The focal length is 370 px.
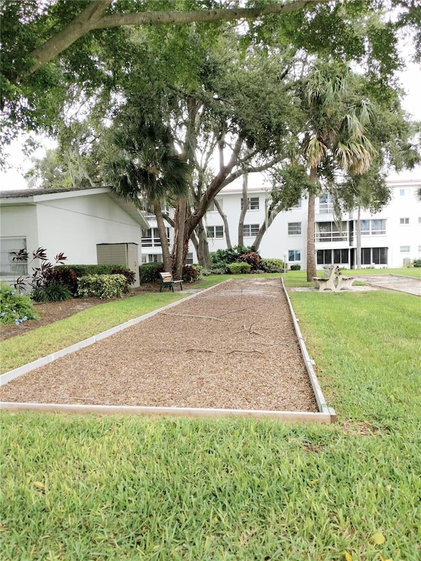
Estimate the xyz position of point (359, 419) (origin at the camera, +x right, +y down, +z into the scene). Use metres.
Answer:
(1.22, 1.14, 3.03)

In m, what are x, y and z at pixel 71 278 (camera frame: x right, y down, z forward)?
(-4.76, -0.07, 12.65)

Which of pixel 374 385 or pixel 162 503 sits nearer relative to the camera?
pixel 162 503

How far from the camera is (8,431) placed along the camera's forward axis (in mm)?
2930

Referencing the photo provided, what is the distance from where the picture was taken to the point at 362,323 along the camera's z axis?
23.0 feet

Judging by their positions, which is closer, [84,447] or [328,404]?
[84,447]

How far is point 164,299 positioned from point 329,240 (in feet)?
95.9

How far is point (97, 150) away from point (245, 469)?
79.7ft

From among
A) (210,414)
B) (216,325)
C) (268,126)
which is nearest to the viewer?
(210,414)

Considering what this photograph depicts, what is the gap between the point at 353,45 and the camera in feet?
27.4

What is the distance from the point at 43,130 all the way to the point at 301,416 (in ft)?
39.4

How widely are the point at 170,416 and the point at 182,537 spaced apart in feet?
4.45

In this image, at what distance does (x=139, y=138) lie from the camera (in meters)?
14.8

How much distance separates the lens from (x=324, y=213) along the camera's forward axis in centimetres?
3684

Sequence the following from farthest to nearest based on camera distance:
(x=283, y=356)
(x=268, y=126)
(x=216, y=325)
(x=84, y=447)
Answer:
1. (x=268, y=126)
2. (x=216, y=325)
3. (x=283, y=356)
4. (x=84, y=447)

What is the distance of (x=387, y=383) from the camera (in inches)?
148

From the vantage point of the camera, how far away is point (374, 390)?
141 inches

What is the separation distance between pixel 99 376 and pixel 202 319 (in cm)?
397

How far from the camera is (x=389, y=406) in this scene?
3230mm

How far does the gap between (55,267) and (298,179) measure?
387 inches

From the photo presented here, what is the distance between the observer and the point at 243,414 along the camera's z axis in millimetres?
3152

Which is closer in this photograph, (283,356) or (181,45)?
(283,356)

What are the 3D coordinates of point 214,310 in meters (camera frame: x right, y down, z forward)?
(0.09, 0.77, 9.57)
